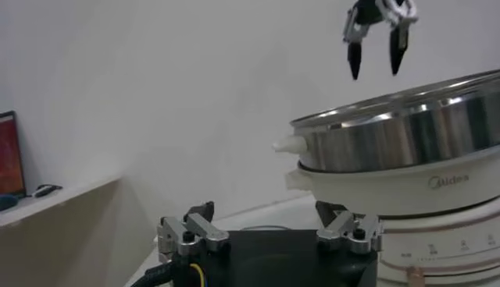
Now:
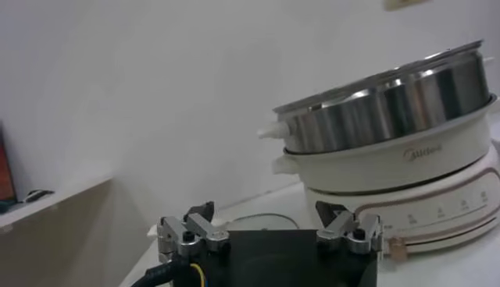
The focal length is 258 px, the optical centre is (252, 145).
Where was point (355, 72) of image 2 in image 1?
[371, 88]
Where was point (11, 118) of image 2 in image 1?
[27, 113]
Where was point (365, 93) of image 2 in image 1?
[388, 116]
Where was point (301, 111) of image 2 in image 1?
[319, 129]
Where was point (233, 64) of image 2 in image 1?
[249, 72]
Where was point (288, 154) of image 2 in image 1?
[303, 169]
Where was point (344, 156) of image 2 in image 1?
[363, 178]
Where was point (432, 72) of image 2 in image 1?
[461, 99]
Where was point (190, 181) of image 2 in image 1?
[197, 186]
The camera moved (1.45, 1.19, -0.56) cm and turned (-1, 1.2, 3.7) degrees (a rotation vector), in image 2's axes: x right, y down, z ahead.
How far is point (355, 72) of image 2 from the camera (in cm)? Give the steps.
In image 1: (371, 88)
Lens distortion: small
With the camera's turn undone = (371, 88) rotated by (1, -1.2, -3.7) degrees = (361, 76)
Shift in x = 361 - 355 = 6 px, too small to triangulate
Depth ~ 71.0 cm
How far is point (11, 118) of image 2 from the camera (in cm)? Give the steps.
In image 1: (27, 113)
Lens distortion: small
With the camera's turn undone = (27, 113) rotated by (1, -1.2, -3.7) degrees = (15, 123)
Shift in y = 123 - 118 = 5 px, too small to triangulate
Depth ~ 72.2 cm
